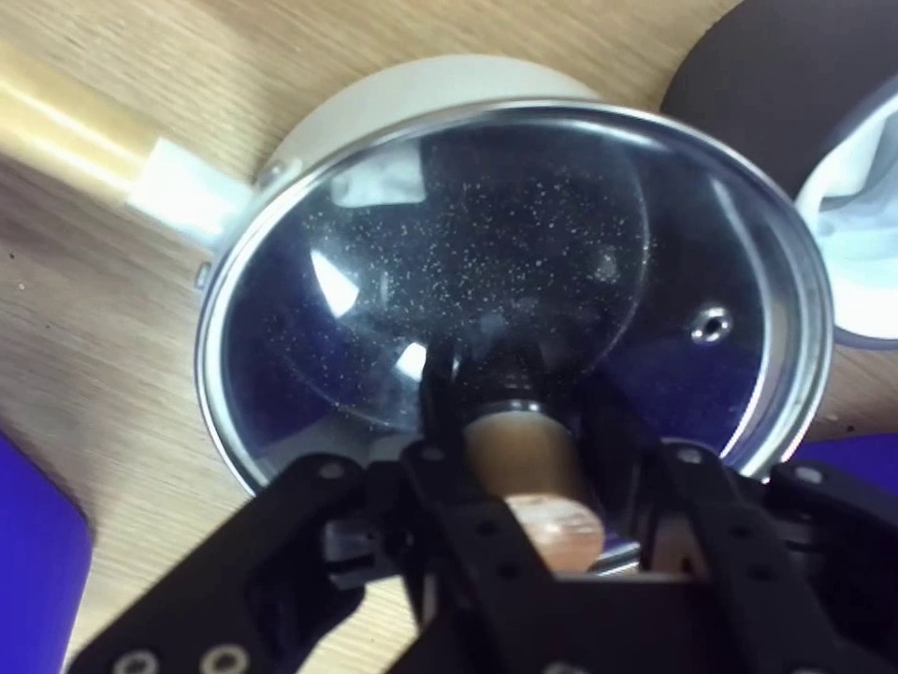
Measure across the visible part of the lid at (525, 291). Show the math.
Physical span ~ 13.6 cm
Edges: (206, 300), (824, 283)
Span in pixels = sqrt((824 - 206)**2 + (300 - 283)**2) = 618 px
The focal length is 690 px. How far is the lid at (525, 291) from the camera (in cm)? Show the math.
Depth = focal length * physical span / span in pixels = 690 * 13.6 / 618 = 15.2 cm
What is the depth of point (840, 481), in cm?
11.8
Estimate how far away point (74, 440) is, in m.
0.308
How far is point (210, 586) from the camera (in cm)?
9.1
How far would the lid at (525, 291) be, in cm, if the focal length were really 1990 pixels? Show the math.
Depth = focal length * physical span / span in pixels = 1990 * 13.6 / 618 = 43.8 cm
